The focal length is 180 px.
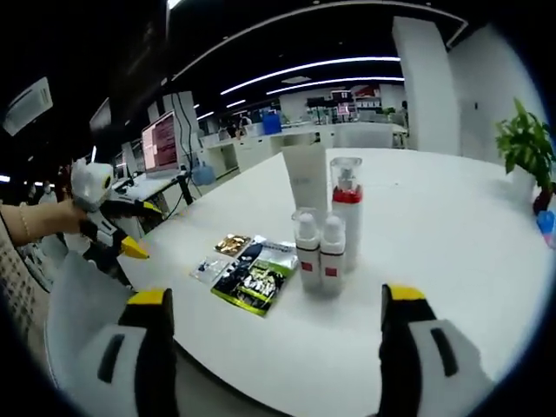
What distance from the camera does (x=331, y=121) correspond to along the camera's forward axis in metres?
4.621

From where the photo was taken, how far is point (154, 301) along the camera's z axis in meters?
0.071

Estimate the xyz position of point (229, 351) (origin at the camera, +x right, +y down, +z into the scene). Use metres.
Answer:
(-0.058, 0.180, 0.170)

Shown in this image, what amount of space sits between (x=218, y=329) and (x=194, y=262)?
180 mm

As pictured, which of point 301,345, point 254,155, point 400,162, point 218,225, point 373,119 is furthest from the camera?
point 373,119

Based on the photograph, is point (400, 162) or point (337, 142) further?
point (337, 142)

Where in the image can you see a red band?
(347, 195)

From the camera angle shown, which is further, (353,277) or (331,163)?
(353,277)

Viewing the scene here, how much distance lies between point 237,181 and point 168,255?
493 mm

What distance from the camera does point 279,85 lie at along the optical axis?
5.059 metres

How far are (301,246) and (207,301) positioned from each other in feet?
0.596

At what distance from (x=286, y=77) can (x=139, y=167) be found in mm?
5096

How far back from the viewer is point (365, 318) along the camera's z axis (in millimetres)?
177

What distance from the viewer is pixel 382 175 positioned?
1.804 ft

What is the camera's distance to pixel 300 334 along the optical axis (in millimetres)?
182

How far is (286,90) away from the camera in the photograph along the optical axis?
5248mm

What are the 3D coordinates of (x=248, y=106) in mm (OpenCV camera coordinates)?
(-925, -3382, 5385)

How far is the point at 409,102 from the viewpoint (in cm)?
183.8

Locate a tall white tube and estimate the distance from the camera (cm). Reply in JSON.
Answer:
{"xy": [306, 181], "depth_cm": 23.4}
